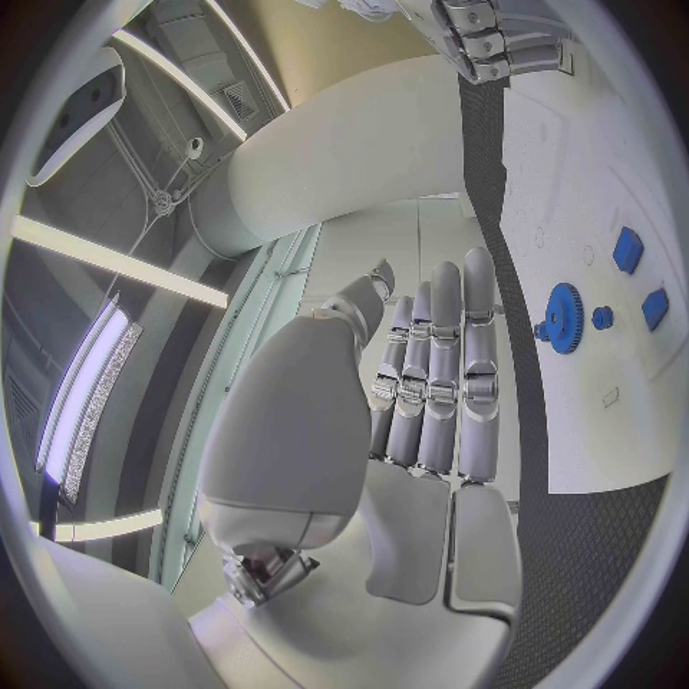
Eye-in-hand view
Q: Estimate, in the real 3D scene, the distance from the spot at pixel column 194, row 233 to the spot at pixel column 279, row 246. Round it.
A: 3 feet.
Q: What distance separates the spot at pixel column 194, row 233 from the camera? Round it.
A: 5 feet.
Q: depth check: the spot at pixel column 392, row 254 vs the spot at pixel column 279, row 246, which is farther
A: The spot at pixel column 279, row 246.
